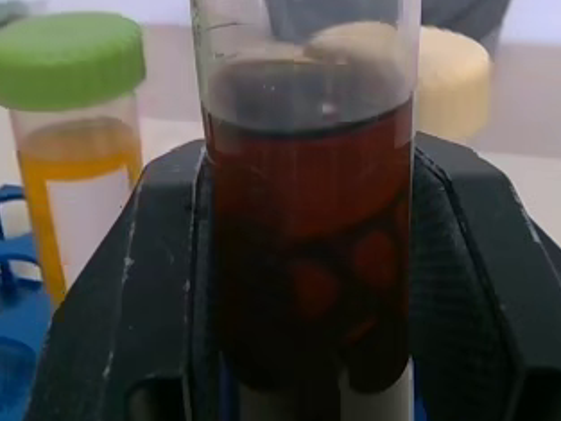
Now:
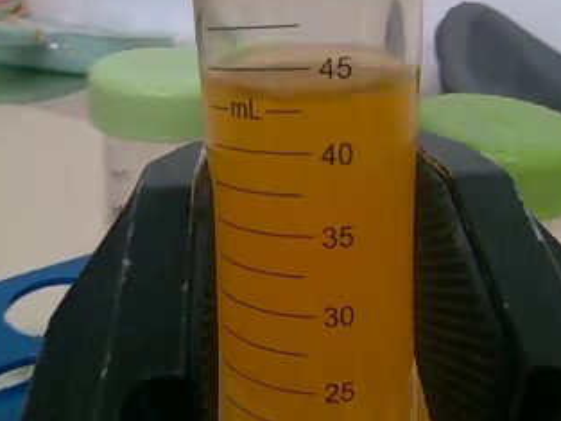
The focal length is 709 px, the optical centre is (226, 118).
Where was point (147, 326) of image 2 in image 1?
on the gripper
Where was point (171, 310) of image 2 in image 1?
on the gripper
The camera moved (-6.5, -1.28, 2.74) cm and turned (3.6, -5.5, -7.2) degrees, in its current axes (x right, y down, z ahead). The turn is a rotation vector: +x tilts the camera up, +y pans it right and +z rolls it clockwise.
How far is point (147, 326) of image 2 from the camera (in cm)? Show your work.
Same point in image 1: it moves with the camera, so can't triangulate
Depth by eye ≈ 6.1 cm
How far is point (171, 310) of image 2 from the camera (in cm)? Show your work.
Same point in image 1: it moves with the camera, so can't triangulate
Depth by eye ≈ 6.2 cm
